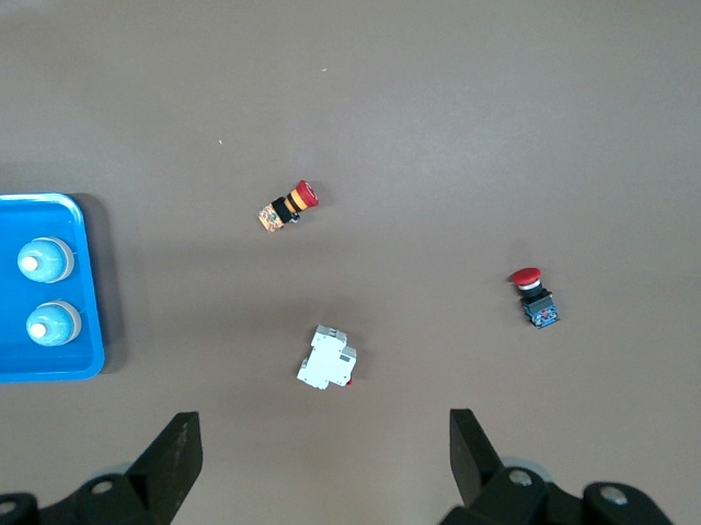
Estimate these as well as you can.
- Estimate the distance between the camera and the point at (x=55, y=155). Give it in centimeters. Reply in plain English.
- 57.2 centimetres, roughly.
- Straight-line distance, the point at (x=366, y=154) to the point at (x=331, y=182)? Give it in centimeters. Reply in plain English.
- About 5.9 centimetres, straight-line.
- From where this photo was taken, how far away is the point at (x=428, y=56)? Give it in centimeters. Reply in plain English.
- About 54.0 centimetres from the camera.
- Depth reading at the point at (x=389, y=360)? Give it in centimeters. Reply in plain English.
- Roughly 61.5 centimetres from the viewpoint.
